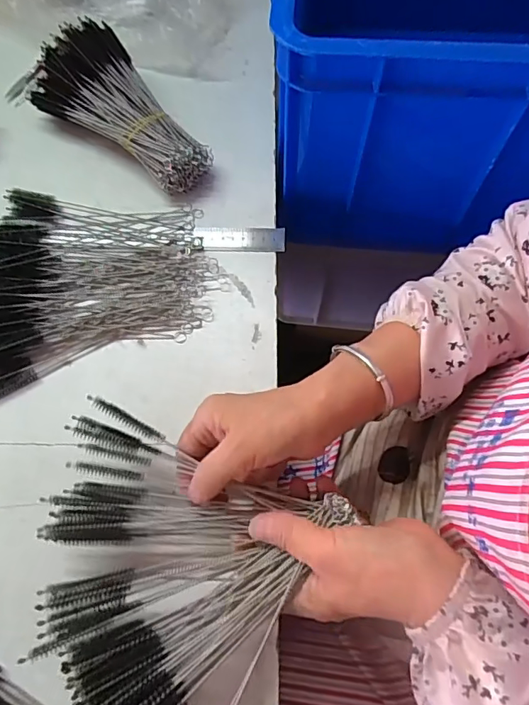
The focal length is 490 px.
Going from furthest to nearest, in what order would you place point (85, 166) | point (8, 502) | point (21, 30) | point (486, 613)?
point (21, 30) > point (85, 166) > point (8, 502) > point (486, 613)

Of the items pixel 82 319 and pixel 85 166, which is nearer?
pixel 82 319

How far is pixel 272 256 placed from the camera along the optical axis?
0.457 m

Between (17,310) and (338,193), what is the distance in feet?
1.039

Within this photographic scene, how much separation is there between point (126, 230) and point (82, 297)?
3.27 inches

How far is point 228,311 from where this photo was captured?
1.435 feet

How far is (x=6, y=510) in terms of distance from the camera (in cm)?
37.8

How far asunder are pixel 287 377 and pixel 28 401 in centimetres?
74.0

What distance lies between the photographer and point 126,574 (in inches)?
12.75

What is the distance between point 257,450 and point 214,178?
0.989 feet

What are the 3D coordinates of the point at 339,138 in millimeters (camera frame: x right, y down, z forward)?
(65, -186, 417)

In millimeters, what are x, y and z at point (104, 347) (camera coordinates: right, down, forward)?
(-140, -5, 424)

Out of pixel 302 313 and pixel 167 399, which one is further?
pixel 302 313

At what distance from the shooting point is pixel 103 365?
0.421m

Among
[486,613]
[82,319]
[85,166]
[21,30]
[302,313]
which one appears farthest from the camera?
[302,313]

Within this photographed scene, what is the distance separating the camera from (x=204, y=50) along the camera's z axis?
0.540 meters

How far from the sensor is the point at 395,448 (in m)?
0.404

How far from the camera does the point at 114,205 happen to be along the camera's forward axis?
0.476 meters

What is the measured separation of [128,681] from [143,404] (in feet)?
0.640

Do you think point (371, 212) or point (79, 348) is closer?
point (79, 348)

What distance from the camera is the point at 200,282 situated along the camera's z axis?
1.456ft

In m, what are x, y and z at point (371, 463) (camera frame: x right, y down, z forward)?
(0.088, 0.091, 0.415)

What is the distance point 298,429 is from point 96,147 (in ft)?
1.263
